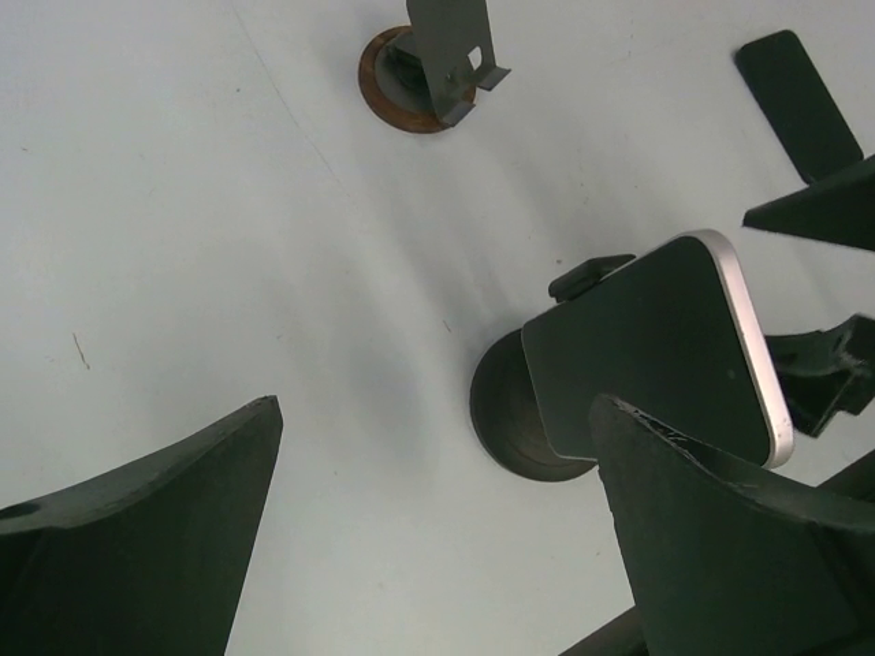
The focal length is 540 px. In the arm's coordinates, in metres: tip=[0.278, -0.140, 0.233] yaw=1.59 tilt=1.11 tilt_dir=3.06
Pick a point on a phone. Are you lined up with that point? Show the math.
Phone: at (663, 338)
Where the gripper would land if lowered vertically: (380, 428)
Offset right in the picture: about 0.078 m
Offset up in the picture: about 0.020 m
Picture right, in the arm's axes = (cos(yaw), sin(yaw)) = (cos(1.59), sin(1.59)) = (-0.019, 1.000)
Picture up, in the arm's axes = (-sin(yaw), cos(yaw)) = (-1.000, -0.019)
Move = offset right * picture right + offset up * picture up = 0.078 * (-0.019, 1.000) + 0.020 * (-1.000, -0.019) = (-0.021, 0.078) m
New position = tip + move = (0.278, -0.140) + (-0.021, 0.078) = (0.257, -0.062) m
Length of the move = sqrt((-0.021)^2 + 0.078^2) = 0.081 m
Lined up (within 0.02 m)? 0.081 >= 0.02, so no
